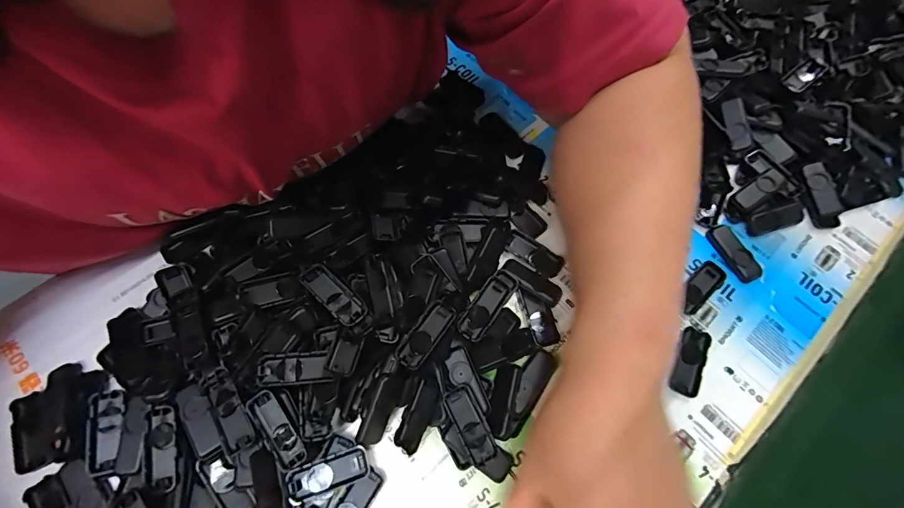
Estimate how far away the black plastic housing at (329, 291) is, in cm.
25.3
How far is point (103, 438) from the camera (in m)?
0.23
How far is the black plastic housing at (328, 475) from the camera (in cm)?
23.6
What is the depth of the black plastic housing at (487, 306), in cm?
26.8
